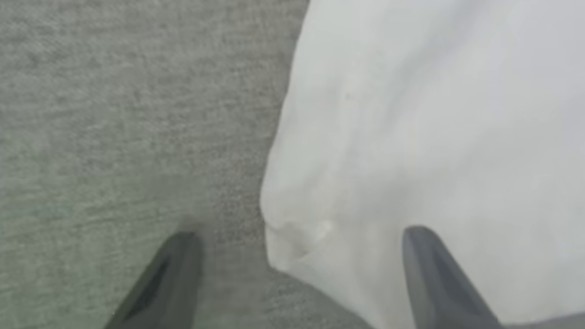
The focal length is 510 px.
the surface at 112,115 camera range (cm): 11
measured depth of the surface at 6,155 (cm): 11
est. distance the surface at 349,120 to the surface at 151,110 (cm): 4
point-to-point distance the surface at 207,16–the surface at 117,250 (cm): 5
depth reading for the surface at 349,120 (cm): 11
